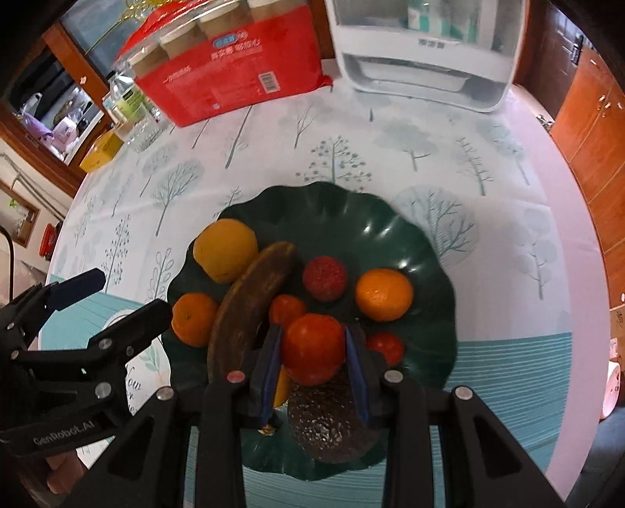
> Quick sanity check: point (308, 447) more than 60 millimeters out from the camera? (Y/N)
Y
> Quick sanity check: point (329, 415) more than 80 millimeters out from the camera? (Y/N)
Y
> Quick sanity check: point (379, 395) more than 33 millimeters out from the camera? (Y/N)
Y
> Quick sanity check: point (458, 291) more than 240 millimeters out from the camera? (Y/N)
N
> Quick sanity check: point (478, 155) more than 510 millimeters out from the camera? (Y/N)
N
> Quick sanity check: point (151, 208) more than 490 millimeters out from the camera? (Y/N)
N
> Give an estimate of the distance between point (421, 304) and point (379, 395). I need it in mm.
It's about 104 millimeters.
